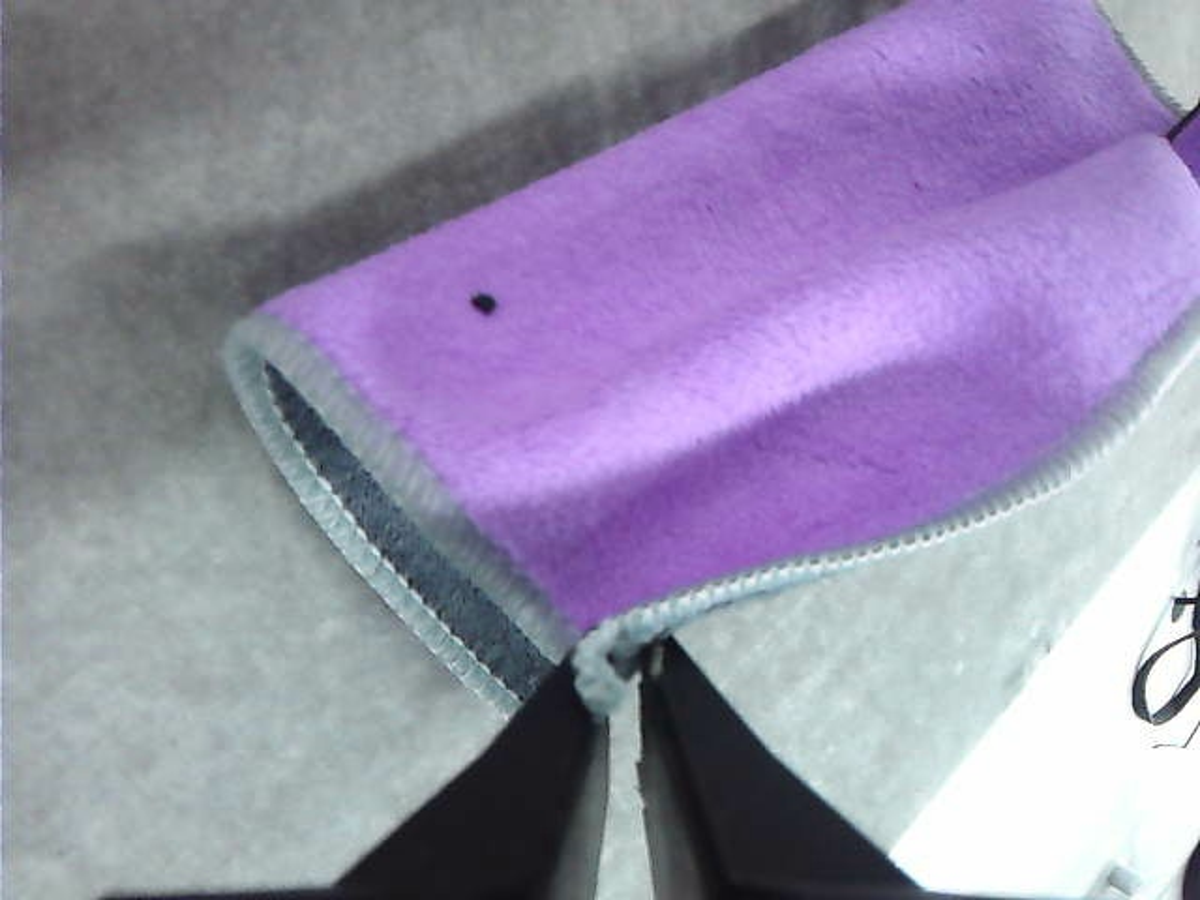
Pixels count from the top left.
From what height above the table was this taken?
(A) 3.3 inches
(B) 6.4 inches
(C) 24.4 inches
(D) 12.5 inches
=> (B) 6.4 inches
